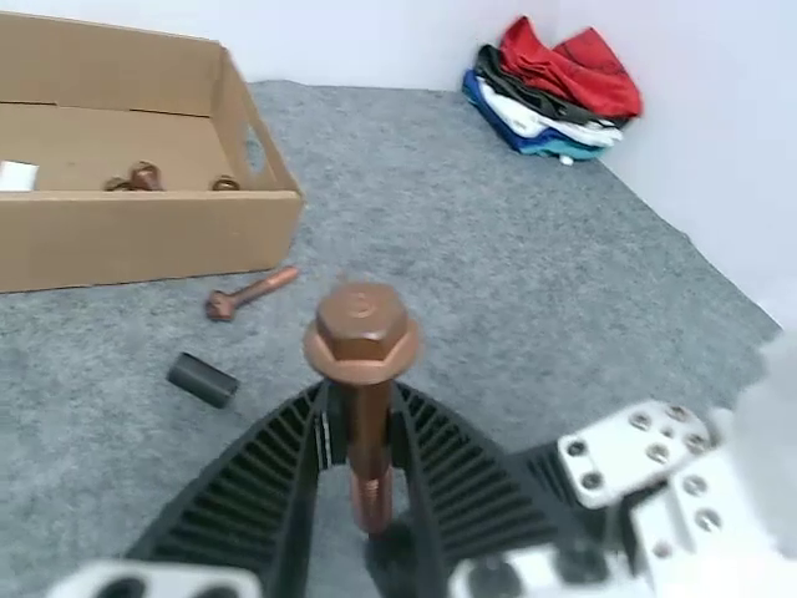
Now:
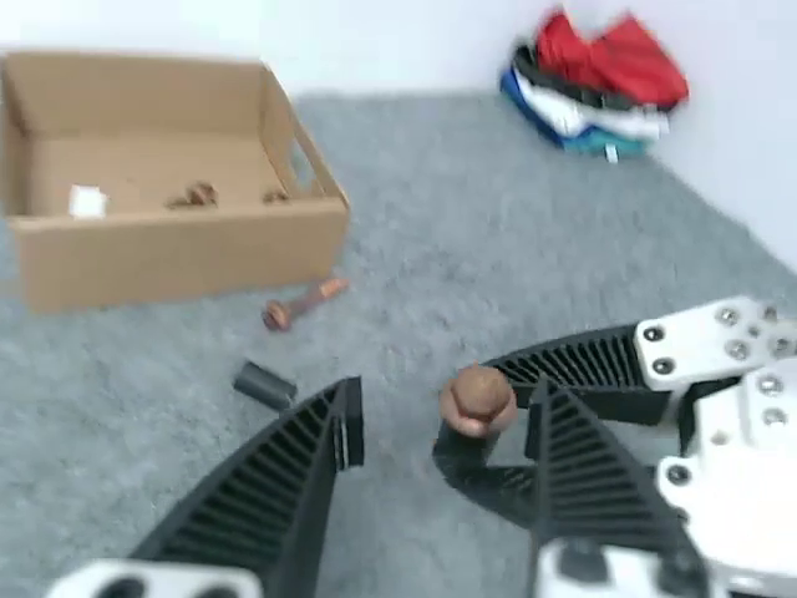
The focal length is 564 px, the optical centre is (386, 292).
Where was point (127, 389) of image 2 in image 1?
[47, 379]
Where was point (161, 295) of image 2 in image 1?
[90, 278]
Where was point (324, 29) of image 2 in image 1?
[282, 9]
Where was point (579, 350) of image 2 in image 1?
moved
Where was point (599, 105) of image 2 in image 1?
[557, 113]
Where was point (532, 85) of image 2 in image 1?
[493, 87]
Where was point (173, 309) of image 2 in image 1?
[103, 294]
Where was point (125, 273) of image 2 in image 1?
[50, 252]
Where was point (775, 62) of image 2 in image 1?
[725, 77]
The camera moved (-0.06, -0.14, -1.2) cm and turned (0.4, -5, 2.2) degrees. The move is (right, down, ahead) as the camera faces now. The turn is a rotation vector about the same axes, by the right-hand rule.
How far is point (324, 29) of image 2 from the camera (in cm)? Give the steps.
In image 1: (282, 9)
Lens distortion: small
With the camera's turn undone = (282, 9) rotated by (-0.4, 5, -2.2) degrees = (322, 21)
Disparity in y = 21 - 29 = -8 px, too small to triangulate
Estimated depth: about 52.1 cm
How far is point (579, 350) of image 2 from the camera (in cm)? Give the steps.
In image 1: it moved, so can't triangulate
Estimated depth: about 16.6 cm
